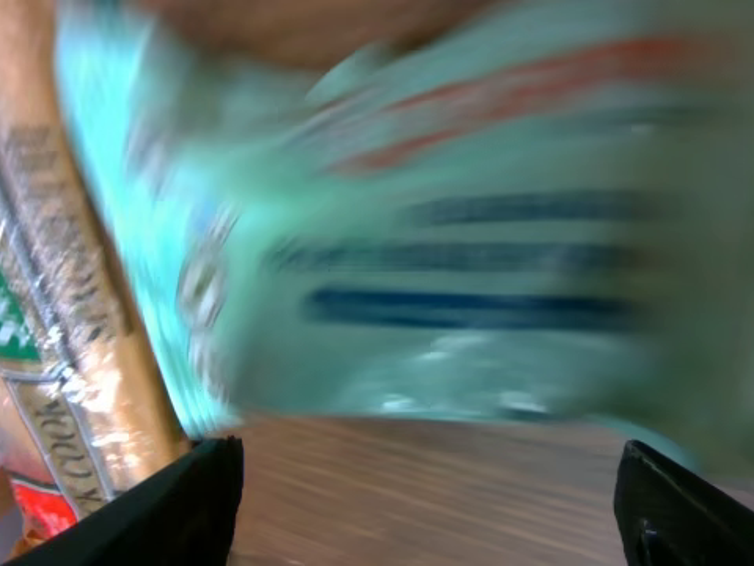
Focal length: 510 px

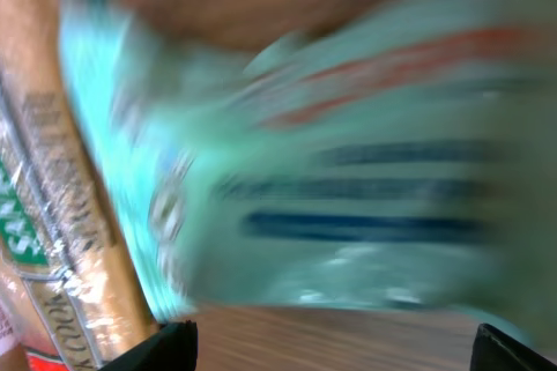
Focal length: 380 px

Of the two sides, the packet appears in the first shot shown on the right.
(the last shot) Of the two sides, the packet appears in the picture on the right.
